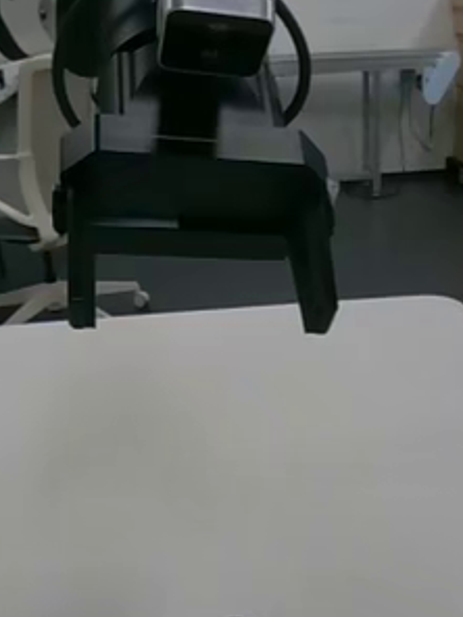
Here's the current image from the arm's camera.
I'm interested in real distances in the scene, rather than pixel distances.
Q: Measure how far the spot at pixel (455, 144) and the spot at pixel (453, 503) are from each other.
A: ~509.8 cm
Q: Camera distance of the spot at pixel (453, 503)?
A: ~66.1 cm
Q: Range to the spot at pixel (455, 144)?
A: ~544.2 cm
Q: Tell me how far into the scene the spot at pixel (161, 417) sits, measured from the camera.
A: ~86.2 cm
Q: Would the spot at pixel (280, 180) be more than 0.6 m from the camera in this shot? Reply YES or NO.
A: NO
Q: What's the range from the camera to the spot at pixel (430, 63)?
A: ~514.9 cm
